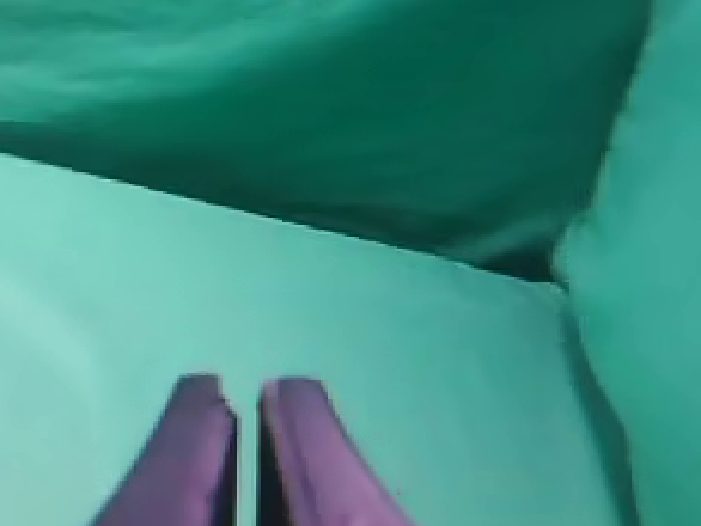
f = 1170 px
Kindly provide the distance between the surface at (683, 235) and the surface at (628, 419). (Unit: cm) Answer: 10.2 cm.
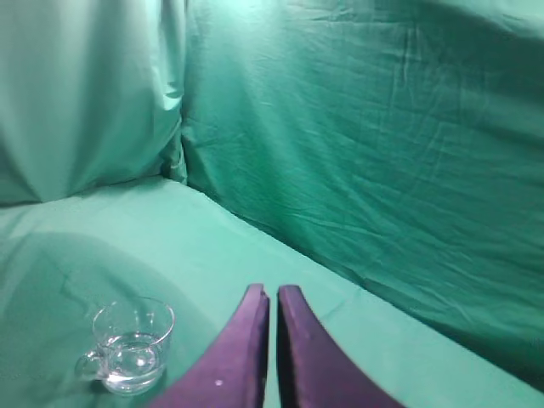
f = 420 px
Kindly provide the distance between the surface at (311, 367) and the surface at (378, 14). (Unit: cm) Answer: 64.8 cm.
